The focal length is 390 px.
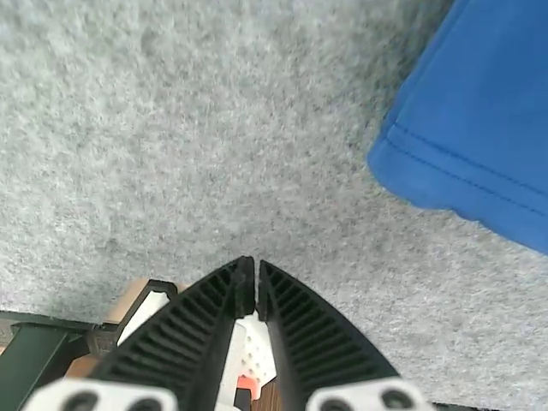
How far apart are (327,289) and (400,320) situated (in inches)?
2.04

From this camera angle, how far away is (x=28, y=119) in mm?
187

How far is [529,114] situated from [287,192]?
0.107m

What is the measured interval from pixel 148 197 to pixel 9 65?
3.33 inches

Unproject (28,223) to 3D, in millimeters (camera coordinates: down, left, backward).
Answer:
(10, 147, -224)

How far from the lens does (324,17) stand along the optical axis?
0.493 ft

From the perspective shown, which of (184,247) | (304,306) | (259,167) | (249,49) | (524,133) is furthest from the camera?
(184,247)

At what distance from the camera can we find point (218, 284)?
11.9 centimetres

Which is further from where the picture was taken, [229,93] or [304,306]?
[229,93]

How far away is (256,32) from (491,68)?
8.7 centimetres

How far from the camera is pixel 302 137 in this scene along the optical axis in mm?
179

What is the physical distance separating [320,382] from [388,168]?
3.68 inches

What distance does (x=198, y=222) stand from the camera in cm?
21.2

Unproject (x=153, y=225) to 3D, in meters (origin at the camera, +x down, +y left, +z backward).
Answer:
(0.011, 0.072, -0.216)

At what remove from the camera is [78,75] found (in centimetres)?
17.2

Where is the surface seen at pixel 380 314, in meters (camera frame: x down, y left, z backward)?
(0.068, -0.061, -0.240)

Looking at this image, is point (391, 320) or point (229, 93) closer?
point (229, 93)

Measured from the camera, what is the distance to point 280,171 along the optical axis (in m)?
0.190

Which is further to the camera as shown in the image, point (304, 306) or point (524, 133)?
point (524, 133)

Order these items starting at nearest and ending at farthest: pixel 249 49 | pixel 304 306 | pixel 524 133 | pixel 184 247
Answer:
1. pixel 304 306
2. pixel 524 133
3. pixel 249 49
4. pixel 184 247

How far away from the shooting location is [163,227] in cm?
21.7

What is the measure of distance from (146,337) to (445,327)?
206 millimetres

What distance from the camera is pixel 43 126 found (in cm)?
18.8
